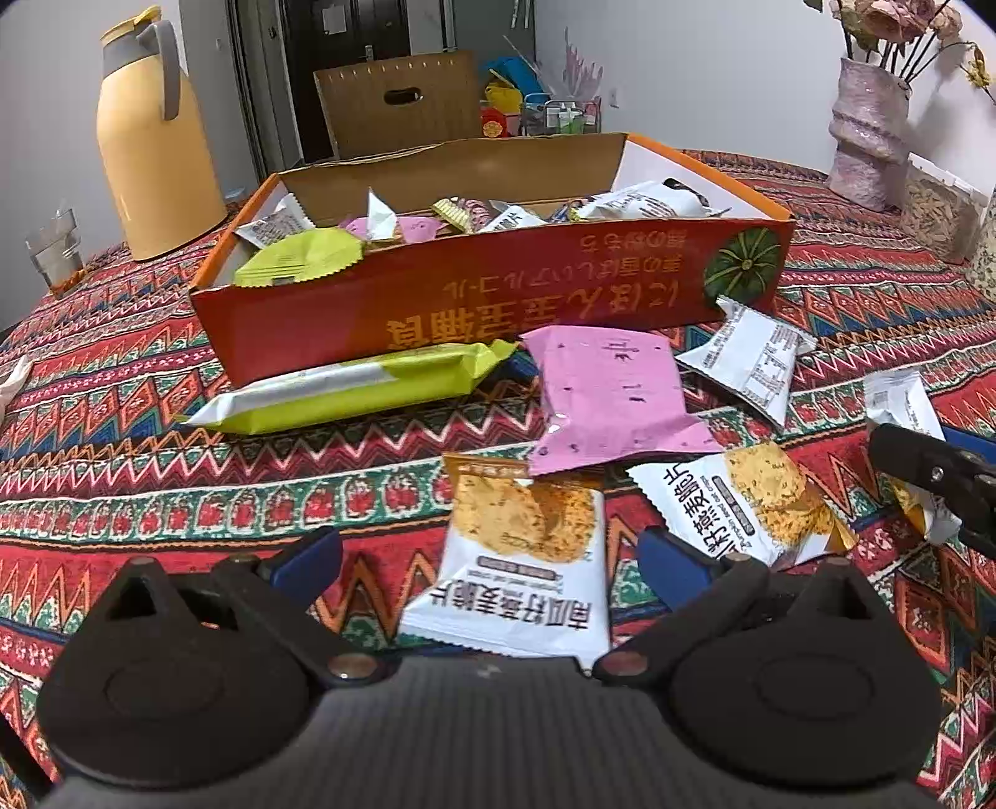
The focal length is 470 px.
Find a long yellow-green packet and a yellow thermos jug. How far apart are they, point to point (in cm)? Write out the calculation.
Long yellow-green packet: at (361, 389), depth ≈ 18.3 cm
Yellow thermos jug: at (153, 137), depth ≈ 33.5 cm
Gap across the image ≈ 43.0 cm
Depth gap = 33.5 - 18.3 = 15.2 cm
Straight-line distance = √(gap across the image² + depth gap²) = √(43.0² + 15.2²) = 45.6 cm
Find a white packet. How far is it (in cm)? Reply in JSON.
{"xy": [751, 360], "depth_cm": 19.5}
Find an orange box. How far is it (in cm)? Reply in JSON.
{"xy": [498, 298], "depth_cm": 21.1}
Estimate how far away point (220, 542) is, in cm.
16.2
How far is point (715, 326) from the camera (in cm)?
25.1
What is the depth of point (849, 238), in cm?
37.9
